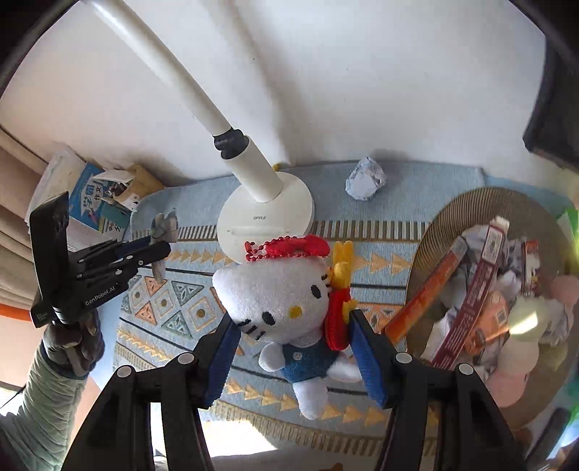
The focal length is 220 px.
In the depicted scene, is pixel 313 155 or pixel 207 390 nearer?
pixel 207 390

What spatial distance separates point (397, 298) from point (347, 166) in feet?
0.646

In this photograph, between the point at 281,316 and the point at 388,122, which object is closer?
the point at 281,316

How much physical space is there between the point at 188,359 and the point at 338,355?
79mm

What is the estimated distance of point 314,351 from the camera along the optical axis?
0.359 ft

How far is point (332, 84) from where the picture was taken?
20.7 centimetres

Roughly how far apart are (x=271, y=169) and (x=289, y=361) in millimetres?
249

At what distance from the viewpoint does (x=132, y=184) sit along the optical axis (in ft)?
1.149

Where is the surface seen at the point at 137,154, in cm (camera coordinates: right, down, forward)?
(-28.3, -17.5, 31.4)

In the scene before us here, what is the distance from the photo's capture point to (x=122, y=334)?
13.10 inches

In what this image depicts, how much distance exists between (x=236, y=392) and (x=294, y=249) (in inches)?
8.93

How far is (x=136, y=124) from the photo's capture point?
254 mm

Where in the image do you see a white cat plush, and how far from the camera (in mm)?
[278, 300], 97 mm

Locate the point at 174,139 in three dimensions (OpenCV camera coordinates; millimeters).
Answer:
(-195, -184, 306)

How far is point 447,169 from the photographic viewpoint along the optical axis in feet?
0.835

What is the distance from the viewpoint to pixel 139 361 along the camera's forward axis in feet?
0.976

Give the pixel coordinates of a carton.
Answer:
[97,196]

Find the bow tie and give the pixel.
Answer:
(164, 227)

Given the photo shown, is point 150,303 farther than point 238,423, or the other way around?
point 150,303

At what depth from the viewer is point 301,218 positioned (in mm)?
288

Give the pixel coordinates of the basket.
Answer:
(469, 206)
